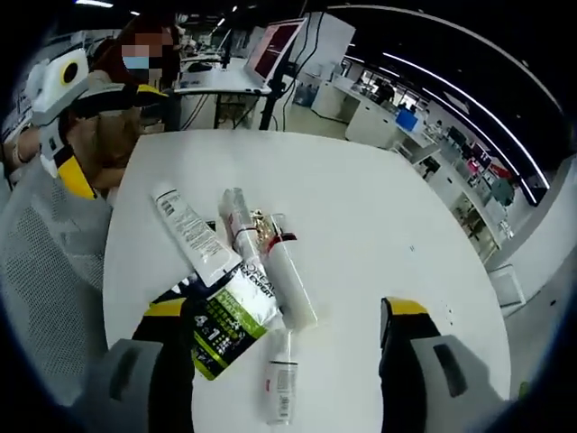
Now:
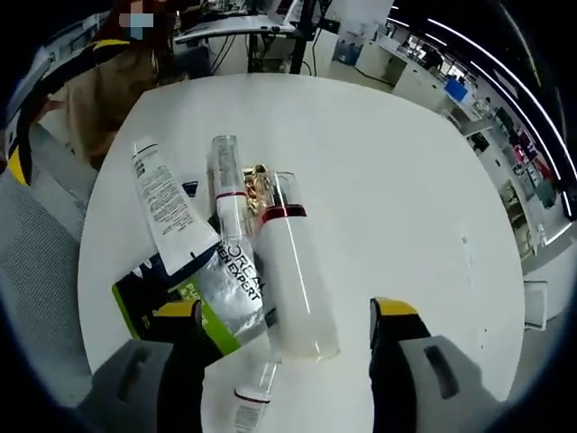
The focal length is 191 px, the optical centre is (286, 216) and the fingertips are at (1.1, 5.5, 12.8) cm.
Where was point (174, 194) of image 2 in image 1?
[204, 229]
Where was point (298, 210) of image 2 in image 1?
[291, 237]
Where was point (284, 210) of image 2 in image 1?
[280, 238]
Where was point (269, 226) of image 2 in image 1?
[275, 248]
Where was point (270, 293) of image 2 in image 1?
[279, 292]
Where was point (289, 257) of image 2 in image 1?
[290, 265]
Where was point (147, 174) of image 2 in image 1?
[177, 213]
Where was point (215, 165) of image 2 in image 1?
[231, 209]
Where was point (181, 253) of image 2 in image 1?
[216, 270]
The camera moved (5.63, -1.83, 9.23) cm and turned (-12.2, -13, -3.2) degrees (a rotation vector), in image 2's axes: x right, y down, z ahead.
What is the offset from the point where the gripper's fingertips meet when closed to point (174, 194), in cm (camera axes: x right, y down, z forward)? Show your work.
Same point in image 1: (204, 229)
Lens distortion: too large to triangulate
Estimated depth ≈ 16.2 cm
Right of the camera ≈ -11.0 cm
Down from the camera ≈ -2.1 cm
Offset = (right, down, depth) - fingertips = (-11.0, -2.1, 16.2) - (1.1, 5.5, 12.8) = (-12.1, -7.6, 3.4) cm
Between the fingers? no
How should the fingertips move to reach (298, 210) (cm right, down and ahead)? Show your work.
Same point in image 1: (291, 237)
Lens distortion: small
With the camera's turn undone = (291, 237) rotated by (12.2, 13, 3.2) degrees = (335, 198)
Parallax in x = 335 - 298 = 37 px
Pixels from centre = 335 - 286 = 49 px
Depth = (focal length · move right - pixels from centre · move ahead) / parallax = (191 · 5.63 - 49 · 9.23) / 37 = (1075.33 - 452.27) / 37 = 623.06 / 37 = 16.8 cm
Right of the camera = (x - centre x) · depth / focal length = (298 - 286) · 16.8 / 191 = 1.1 cm
Down from the camera = (y - centre y) · depth / focal length = (210 - 216) · 16.8 / 191 = -0.5 cm
Offset = (right, down, depth) - fingertips = (1.1, -0.5, 16.8) - (1.1, 5.5, 12.8) = (0.0, -6.0, 4.0) cm
Between the fingers? no
